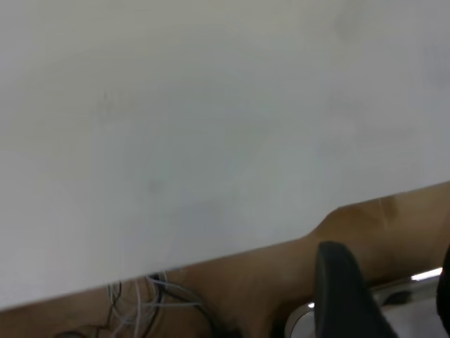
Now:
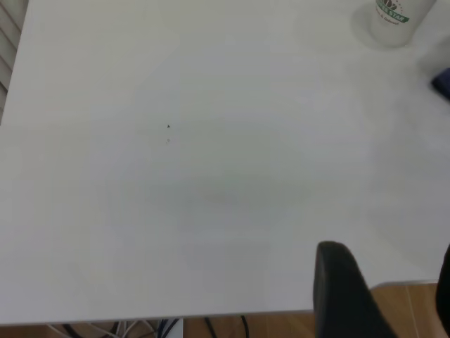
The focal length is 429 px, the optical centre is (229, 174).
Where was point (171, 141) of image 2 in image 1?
[112, 101]
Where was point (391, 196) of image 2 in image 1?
[338, 122]
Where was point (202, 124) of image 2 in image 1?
[140, 75]
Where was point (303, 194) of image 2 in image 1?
[254, 135]
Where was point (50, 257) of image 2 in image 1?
[21, 242]
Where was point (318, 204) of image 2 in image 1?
[269, 143]
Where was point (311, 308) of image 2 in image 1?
[275, 243]
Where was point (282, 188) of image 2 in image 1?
[233, 132]
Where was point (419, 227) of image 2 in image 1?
[365, 148]
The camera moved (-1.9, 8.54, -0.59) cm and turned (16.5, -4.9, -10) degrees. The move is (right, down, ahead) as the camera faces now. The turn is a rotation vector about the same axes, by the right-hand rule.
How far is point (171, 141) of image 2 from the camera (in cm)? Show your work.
Match in image 1: (112, 101)
Lens distortion: small
Corrected for the turn = (112, 101) rotated by (-16.5, 4.9, 10) degrees = (155, 210)
Disparity in y = 210 - 141 = 69 px
Pixels from centre = 210 - 174 = 36 px
Depth = (focal length * move down - pixels from centre * move ahead) / disparity = (429 * 8.54 - 36 * (-0.59)) / 69 = (3663.66 - (-21.24)) / 69 = 3684.9 / 69 = 53.4 cm
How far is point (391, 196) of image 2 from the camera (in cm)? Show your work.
Match in image 1: (338, 122)
Lens distortion: small
Corrected for the turn = (338, 122) rotated by (-16.5, 4.9, 10) degrees = (377, 270)
Disparity in y = 270 - 196 = 74 px
Pixels from centre = 270 - 174 = 96 px
Depth = (focal length * move down - pixels from centre * move ahead) / disparity = (429 * 8.54 - 96 * (-0.59)) / 74 = (3663.66 - (-56.64)) / 74 = 3720.3 / 74 = 50.3 cm
